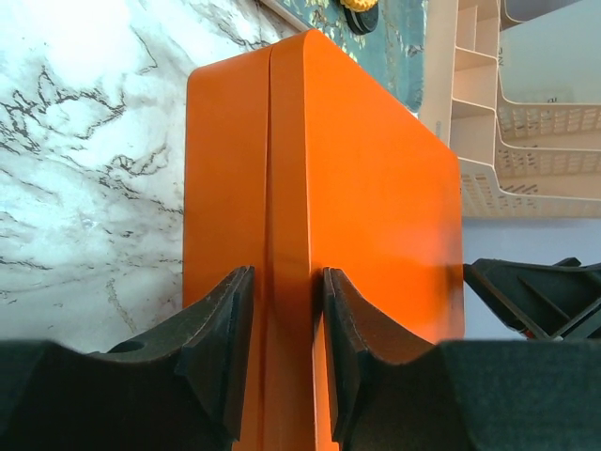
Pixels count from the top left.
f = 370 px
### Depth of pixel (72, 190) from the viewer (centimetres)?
I'd say 13.4 centimetres.

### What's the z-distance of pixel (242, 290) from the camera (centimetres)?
The camera is 12.0 centimetres from pixel (242, 290).

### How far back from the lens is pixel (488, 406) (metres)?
0.030 metres from the camera.

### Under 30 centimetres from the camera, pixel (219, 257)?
yes

